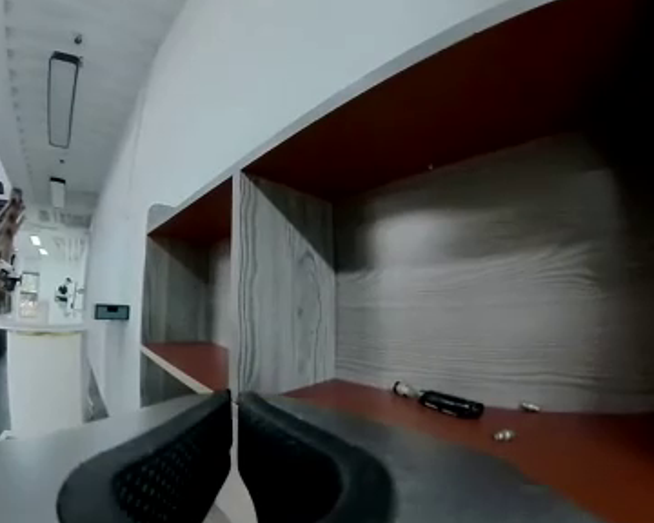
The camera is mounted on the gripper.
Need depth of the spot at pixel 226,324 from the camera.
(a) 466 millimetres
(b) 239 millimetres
(a) 466 millimetres

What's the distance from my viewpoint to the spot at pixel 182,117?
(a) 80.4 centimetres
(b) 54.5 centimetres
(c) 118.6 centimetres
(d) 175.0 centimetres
(a) 80.4 centimetres

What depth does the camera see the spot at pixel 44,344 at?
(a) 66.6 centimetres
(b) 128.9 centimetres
(a) 66.6 centimetres

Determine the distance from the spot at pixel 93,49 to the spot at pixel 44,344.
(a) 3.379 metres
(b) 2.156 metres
(b) 2.156 metres

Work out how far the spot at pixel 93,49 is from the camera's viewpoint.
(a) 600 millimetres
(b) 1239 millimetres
(b) 1239 millimetres

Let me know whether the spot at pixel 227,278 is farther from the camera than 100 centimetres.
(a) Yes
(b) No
(b) No

